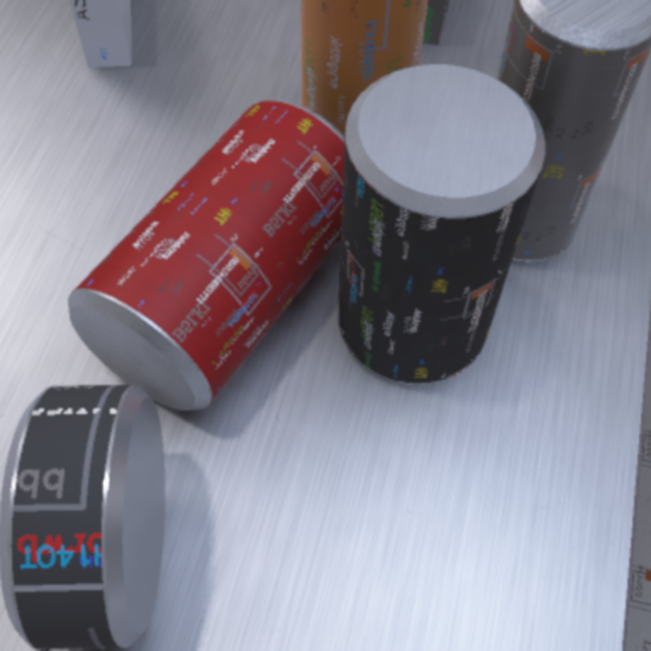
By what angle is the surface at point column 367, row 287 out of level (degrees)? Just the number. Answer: 90
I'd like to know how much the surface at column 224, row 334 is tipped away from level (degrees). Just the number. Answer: 62
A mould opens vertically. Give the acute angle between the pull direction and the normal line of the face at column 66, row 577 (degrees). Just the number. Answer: 46
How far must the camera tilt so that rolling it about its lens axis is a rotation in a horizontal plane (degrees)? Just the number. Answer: 31
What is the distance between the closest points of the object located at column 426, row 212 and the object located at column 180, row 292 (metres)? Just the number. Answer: 0.007
